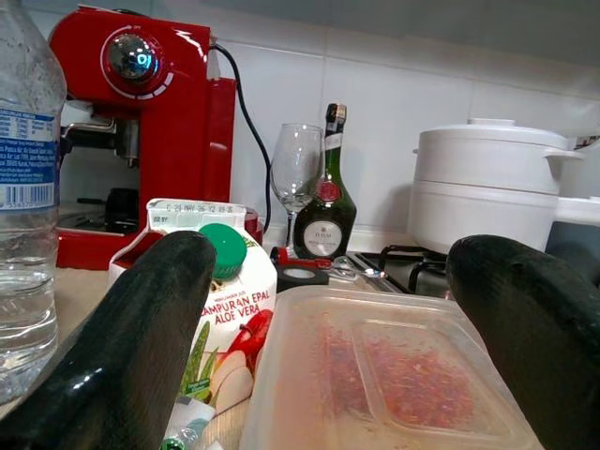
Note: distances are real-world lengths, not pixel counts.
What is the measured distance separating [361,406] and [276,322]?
0.199ft

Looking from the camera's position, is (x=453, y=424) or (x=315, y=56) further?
(x=315, y=56)

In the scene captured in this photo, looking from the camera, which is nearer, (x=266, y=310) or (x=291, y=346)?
(x=291, y=346)

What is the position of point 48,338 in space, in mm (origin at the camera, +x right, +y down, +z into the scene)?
(-137, 65, 208)

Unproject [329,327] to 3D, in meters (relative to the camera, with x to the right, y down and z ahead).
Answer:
(0.017, 0.056, 0.198)

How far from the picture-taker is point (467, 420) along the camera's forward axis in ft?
0.48

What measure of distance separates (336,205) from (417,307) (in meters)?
0.33

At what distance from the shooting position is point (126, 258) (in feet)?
0.66

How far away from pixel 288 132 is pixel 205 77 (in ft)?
0.47

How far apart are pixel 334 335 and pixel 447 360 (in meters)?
0.06

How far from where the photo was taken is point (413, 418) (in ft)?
0.47

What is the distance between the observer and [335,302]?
233mm

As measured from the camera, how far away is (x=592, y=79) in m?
0.77

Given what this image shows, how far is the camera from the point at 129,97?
40.6 centimetres

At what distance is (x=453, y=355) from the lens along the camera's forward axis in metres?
0.19

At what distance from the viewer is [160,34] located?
0.40m

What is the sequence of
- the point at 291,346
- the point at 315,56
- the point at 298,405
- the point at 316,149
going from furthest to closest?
the point at 315,56 > the point at 316,149 > the point at 291,346 > the point at 298,405

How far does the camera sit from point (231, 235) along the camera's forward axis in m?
0.20

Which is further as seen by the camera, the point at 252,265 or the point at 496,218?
the point at 496,218

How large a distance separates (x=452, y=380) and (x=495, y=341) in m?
0.10

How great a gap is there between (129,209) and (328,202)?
0.29m

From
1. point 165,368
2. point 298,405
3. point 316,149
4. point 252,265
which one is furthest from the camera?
point 316,149

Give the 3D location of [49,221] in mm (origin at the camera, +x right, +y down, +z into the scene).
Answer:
(-128, 0, 195)
